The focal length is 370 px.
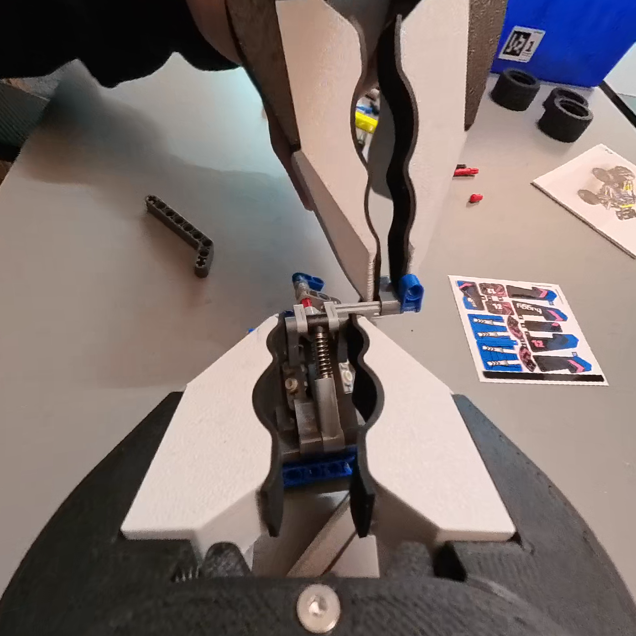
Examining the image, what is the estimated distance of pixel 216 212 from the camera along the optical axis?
0.805ft

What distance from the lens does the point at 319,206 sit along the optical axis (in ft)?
0.455

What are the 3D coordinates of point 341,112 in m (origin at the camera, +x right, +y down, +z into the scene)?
(0.008, -0.067, 0.130)

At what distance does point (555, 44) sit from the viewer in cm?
44.6

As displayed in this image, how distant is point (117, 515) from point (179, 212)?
210 mm

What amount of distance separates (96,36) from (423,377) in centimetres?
24.2

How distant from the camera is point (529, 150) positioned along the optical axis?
0.373 m

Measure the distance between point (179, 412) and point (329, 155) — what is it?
9.8 centimetres

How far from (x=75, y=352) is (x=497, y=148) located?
38.1 centimetres

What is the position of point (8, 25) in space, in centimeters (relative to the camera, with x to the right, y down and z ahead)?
(-16.2, -15.2, 20.9)

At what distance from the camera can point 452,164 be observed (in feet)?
0.459

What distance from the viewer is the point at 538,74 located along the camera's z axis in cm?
47.4

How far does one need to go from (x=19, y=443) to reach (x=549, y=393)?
0.858ft

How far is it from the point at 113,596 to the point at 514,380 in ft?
0.699

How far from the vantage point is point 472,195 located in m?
0.301

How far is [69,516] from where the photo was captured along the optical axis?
6.2cm

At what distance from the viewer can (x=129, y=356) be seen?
0.578 ft

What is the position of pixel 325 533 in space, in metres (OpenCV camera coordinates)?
(0.003, 0.088, 0.140)
